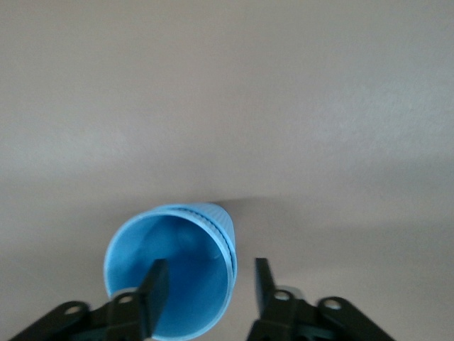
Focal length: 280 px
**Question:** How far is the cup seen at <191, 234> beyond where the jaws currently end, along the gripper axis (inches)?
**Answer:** approximately 4.2 inches

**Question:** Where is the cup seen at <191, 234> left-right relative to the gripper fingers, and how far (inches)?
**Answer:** left: 1.0 inches

